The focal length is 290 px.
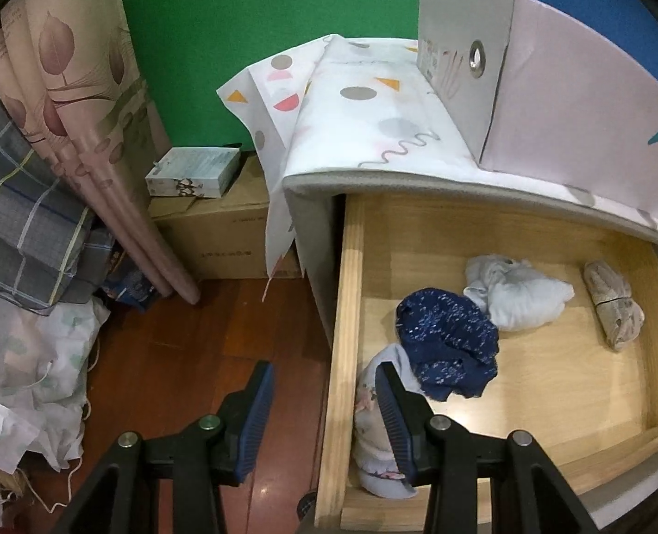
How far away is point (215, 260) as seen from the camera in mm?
625

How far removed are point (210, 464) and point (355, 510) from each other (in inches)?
4.47

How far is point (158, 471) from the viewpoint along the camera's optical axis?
0.182 ft

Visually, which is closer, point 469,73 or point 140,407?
point 469,73

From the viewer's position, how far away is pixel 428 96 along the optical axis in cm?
21.8

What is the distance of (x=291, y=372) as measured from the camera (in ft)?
1.834

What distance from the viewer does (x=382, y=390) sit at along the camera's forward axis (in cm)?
10.2

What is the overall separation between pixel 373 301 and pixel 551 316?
18.1 cm

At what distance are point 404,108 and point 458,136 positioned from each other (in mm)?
52

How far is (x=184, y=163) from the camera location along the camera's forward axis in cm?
53.8

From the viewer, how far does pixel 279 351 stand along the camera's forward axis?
0.587 meters

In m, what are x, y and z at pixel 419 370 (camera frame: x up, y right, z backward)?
(-0.085, 0.076, -0.217)

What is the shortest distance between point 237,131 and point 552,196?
60.2cm

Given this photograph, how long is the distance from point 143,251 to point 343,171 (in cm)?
46.5

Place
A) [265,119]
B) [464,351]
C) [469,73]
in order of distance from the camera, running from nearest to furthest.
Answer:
[469,73], [464,351], [265,119]

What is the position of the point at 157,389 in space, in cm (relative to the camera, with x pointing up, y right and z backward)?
(-29.0, -41.9, -55.2)

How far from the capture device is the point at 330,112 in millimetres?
203

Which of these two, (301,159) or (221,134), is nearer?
(301,159)

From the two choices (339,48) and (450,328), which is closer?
(450,328)

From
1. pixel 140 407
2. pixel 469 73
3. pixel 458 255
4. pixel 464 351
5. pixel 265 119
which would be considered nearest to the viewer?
pixel 469 73

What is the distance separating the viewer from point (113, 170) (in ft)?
0.981

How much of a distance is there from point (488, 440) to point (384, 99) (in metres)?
0.248

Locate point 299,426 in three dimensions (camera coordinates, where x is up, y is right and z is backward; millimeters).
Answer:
(-316, -57, -498)
